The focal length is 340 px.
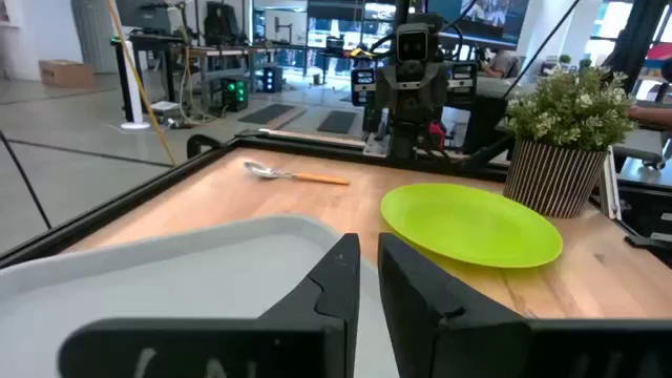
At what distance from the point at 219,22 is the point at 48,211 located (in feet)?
11.489

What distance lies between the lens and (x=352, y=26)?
506.6 cm

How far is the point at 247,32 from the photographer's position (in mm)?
4923

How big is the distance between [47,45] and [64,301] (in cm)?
655.5

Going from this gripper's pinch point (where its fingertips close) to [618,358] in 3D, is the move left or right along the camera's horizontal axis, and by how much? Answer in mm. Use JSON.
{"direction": "right", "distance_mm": 20}

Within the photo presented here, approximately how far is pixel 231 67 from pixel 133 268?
532.6 centimetres

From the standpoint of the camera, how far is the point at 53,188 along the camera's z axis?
2.365 metres

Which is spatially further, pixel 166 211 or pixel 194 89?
pixel 194 89

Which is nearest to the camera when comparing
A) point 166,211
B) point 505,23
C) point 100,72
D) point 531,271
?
point 531,271

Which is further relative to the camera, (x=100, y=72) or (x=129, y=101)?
(x=100, y=72)

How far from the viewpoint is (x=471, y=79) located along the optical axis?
497mm

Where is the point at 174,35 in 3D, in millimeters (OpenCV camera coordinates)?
(-1977, -1895, 4067)

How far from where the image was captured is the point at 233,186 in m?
0.573

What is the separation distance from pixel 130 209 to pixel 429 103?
1.469ft

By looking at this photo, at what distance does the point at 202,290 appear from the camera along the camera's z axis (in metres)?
0.338

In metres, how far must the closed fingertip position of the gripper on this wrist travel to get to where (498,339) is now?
0.069

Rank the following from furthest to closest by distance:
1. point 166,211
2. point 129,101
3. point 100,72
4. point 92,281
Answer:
point 100,72
point 129,101
point 166,211
point 92,281

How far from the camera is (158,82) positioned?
476.7cm

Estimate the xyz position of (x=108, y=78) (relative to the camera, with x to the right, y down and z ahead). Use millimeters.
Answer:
(-3783, -1875, 5535)

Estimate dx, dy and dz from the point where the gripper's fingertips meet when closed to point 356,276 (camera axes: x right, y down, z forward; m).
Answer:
(-0.006, 0.000, -0.033)

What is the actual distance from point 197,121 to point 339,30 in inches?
98.06

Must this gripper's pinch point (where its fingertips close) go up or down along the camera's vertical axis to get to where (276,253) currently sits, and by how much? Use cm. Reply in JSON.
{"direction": "down", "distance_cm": 5.4}

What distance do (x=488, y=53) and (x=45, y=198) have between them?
8.970ft

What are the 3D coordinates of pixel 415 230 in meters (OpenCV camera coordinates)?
(0.108, 0.054, 0.479)

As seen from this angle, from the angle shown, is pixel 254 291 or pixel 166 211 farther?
pixel 166 211

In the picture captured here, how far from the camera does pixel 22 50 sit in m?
4.832

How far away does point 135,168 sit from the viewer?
2803mm
